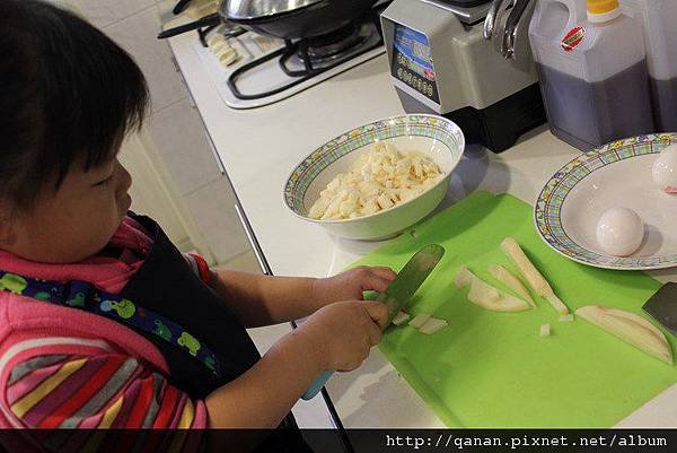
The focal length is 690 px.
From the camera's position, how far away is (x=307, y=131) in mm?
1263

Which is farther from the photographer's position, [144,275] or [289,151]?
[289,151]

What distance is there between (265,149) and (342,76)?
27 centimetres

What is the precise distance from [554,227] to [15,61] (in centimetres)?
56

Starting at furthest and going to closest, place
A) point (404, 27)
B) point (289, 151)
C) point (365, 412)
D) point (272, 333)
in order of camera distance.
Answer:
point (272, 333) > point (289, 151) > point (404, 27) > point (365, 412)

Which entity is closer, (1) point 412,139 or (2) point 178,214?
(1) point 412,139

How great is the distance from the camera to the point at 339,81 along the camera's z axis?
140cm

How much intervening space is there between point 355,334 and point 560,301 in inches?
8.3

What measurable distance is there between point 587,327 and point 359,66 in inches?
35.5

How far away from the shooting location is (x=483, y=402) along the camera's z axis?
637 mm

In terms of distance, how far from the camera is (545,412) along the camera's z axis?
0.60 m

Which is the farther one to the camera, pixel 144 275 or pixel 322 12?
pixel 322 12

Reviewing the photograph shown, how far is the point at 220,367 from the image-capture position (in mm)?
779

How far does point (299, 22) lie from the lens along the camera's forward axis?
4.40 ft

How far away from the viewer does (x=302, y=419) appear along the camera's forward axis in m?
1.26

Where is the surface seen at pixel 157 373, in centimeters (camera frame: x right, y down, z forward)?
(-18, 14, 68)

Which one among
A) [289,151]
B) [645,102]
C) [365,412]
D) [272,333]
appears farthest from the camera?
[272,333]

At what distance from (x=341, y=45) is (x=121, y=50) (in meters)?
0.87

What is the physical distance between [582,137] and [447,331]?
350mm

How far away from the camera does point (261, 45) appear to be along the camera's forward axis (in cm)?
169

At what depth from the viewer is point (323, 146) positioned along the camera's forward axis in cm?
104

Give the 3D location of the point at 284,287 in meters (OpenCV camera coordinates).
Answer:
(-0.07, 0.08, 0.88)

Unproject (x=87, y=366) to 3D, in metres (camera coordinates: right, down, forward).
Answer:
(-0.22, 0.12, 0.60)
